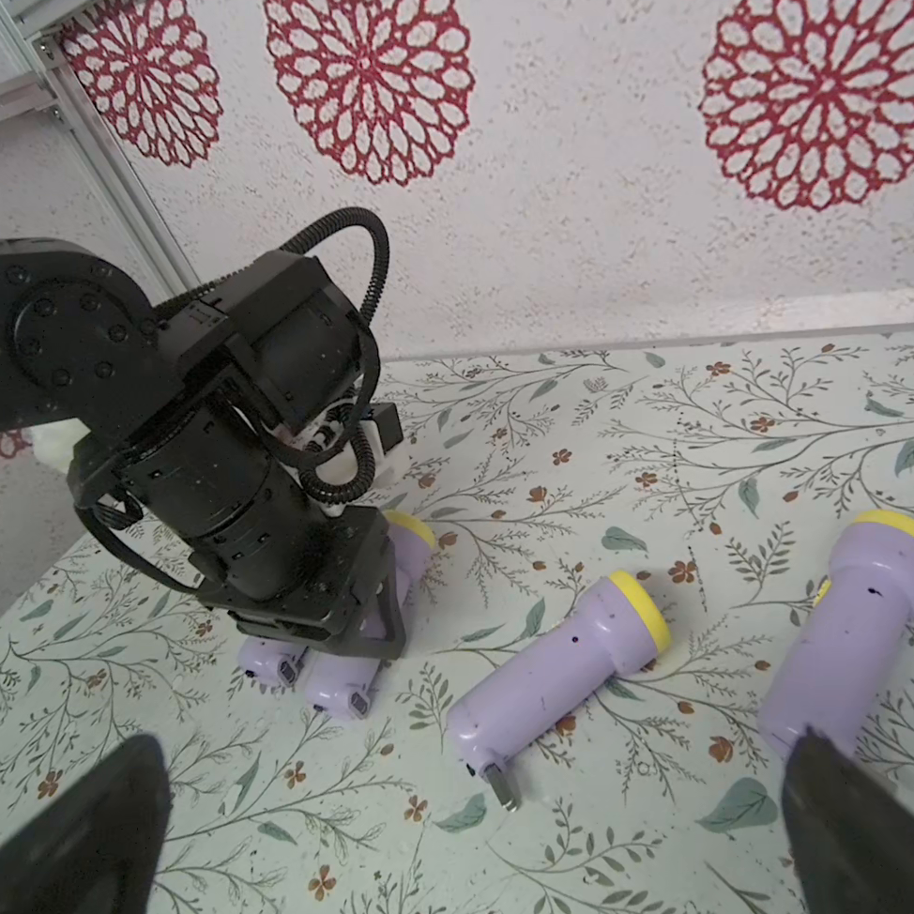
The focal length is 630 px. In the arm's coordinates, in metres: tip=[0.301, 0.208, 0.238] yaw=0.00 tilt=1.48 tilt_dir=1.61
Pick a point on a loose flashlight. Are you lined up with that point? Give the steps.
Loose flashlight: at (558, 677)
Going straight down, the gripper lands: below the image
Error right in the image: about -0.029 m
Error up in the image: about 0.154 m
Image right, in the arm's axes = (cos(yaw), sin(yaw)) = (cos(0.00), sin(0.00)) = (1.000, 0.000)
Image up, in the arm's axes = (-sin(yaw), cos(yaw)) = (0.000, 1.000)
Move = error right * image right + error up * image up = -0.029 * (1.000, 0.000) + 0.154 * (0.000, 1.000) = (-0.029, 0.154) m
Target = tip + move = (0.301, 0.208) + (-0.029, 0.154) = (0.272, 0.362) m
Distance to move = sqrt((-0.029)^2 + 0.154^2) = 0.157 m
Lined up (within 0.02 m)? 0.157 >= 0.02, so no
